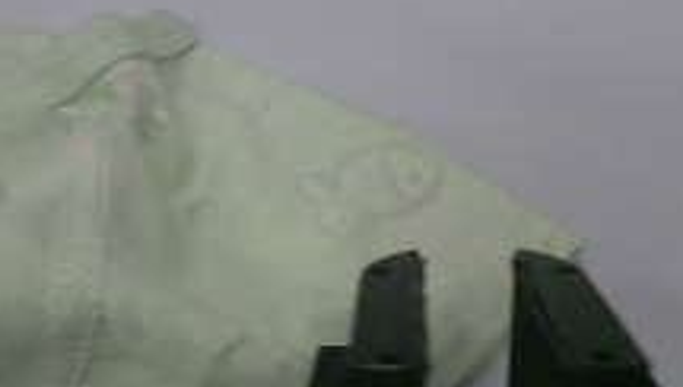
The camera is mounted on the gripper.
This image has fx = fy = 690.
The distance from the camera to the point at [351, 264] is 11.9 cm.
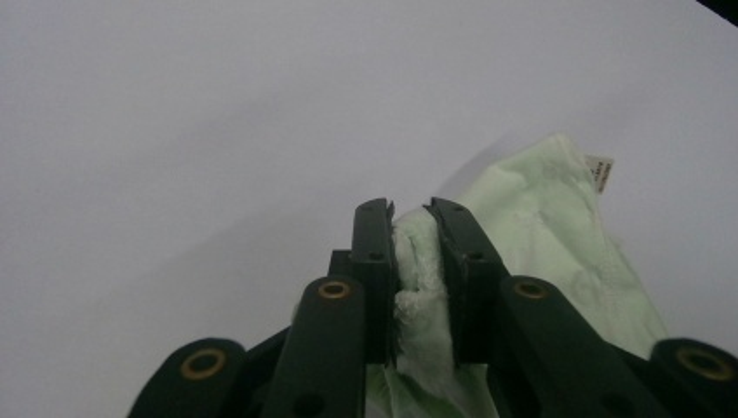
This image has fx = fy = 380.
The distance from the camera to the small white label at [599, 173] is 17.4 cm.
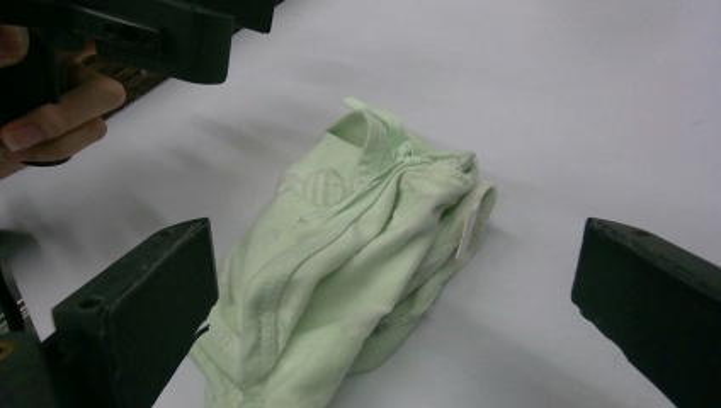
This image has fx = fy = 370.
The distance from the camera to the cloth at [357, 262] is 13.0 cm.
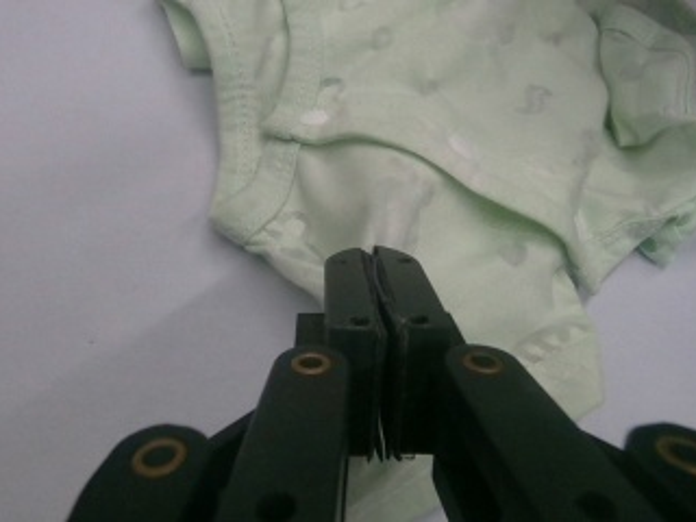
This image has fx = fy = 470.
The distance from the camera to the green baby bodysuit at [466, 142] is 16.2 cm.
